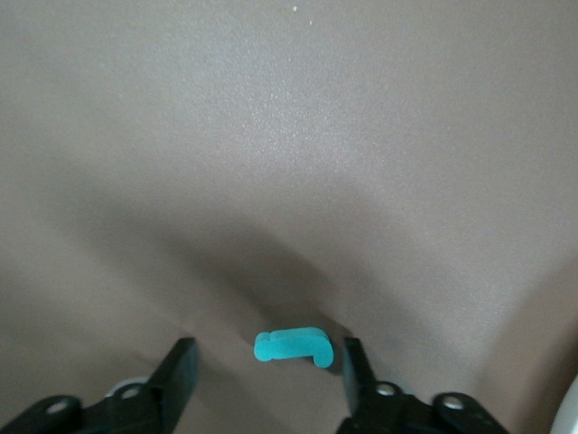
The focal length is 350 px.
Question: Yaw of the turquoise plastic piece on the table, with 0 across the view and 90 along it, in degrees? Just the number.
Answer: 9

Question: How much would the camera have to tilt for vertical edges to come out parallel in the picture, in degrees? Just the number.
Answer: 84

